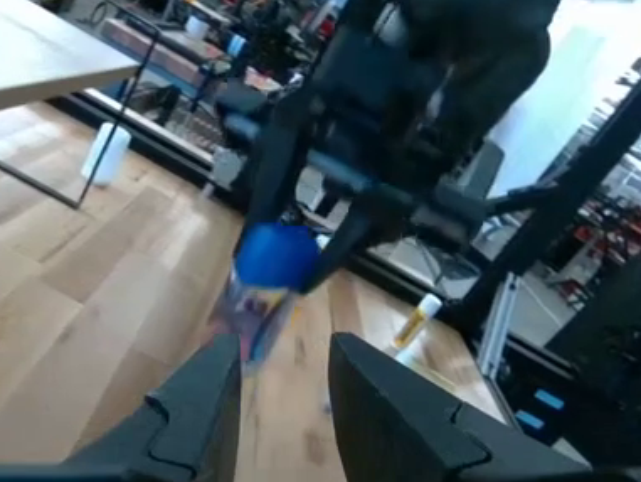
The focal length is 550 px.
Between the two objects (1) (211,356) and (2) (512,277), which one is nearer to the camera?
(1) (211,356)

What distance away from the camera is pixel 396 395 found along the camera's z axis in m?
0.079

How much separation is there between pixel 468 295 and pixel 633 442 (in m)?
0.327

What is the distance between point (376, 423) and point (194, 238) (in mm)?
527

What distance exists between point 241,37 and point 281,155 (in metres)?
1.965

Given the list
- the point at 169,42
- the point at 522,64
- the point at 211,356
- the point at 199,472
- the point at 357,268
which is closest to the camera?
the point at 199,472

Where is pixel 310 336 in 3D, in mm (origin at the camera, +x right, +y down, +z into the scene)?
(-11, 94, 540)

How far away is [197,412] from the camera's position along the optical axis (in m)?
0.068

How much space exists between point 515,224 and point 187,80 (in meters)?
1.537

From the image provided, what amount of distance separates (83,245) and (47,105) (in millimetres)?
340

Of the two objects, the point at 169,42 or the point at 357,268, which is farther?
the point at 169,42

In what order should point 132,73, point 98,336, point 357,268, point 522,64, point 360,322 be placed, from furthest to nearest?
point 357,268 > point 360,322 > point 132,73 > point 98,336 > point 522,64

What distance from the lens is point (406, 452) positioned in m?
0.071

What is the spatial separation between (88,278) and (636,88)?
0.675 meters

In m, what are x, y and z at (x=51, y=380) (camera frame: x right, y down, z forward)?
(-0.157, 0.081, 0.296)

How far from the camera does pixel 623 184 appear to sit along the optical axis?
13.178 ft

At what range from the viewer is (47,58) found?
31.3 centimetres

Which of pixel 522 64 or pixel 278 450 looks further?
pixel 278 450

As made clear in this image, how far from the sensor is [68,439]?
26.8 cm

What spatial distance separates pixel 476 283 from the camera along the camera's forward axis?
2.657 feet

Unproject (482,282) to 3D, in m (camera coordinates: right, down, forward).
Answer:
(0.225, 0.059, 0.806)

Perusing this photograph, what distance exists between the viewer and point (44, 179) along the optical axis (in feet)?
1.647

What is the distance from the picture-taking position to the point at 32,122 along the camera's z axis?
0.603 meters
